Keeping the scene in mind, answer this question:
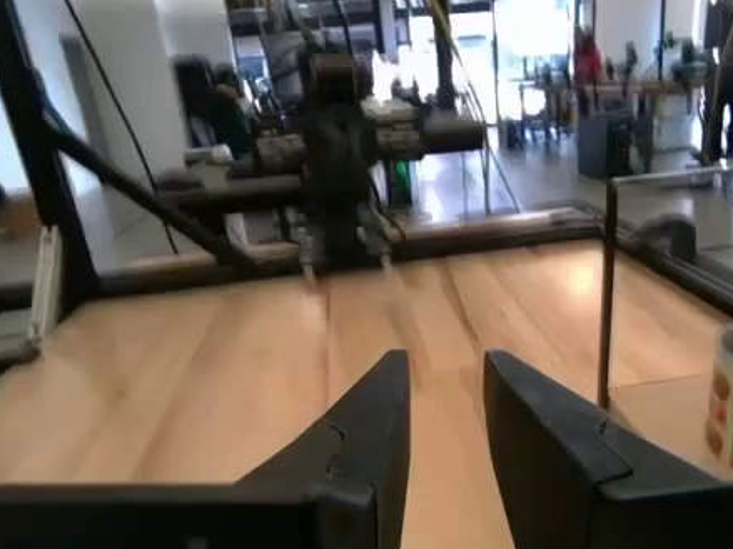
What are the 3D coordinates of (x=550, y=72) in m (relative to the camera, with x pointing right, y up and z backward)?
(1.656, 1.816, -4.750)

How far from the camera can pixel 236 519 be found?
35 millimetres

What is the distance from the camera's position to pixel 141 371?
0.548 metres

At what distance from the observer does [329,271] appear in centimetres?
76.4

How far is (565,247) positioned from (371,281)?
0.923 ft

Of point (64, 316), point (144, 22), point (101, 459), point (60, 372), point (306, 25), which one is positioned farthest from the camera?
point (144, 22)

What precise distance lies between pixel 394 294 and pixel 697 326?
0.326 m

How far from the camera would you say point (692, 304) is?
0.535m

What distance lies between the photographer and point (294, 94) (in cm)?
59.7

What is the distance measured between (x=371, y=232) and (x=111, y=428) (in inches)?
16.38

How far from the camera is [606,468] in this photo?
0.196 ft

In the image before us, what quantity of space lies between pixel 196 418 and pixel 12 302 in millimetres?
470

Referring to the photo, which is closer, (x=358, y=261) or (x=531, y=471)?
(x=531, y=471)

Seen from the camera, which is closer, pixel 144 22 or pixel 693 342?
pixel 693 342

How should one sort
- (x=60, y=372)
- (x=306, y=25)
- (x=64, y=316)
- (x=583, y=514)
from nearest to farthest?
1. (x=583, y=514)
2. (x=60, y=372)
3. (x=306, y=25)
4. (x=64, y=316)

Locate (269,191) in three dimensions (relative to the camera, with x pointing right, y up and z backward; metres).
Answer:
(-0.199, 0.174, -1.145)

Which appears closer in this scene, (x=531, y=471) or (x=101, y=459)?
(x=531, y=471)

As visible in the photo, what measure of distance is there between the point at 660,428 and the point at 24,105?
0.743 metres

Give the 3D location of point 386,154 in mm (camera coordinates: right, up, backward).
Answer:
(23, 131, -591)

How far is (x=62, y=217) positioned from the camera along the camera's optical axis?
0.721 m

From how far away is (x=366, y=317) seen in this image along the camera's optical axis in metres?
0.604

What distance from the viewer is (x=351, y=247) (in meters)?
0.758

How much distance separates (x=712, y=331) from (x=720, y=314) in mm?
38
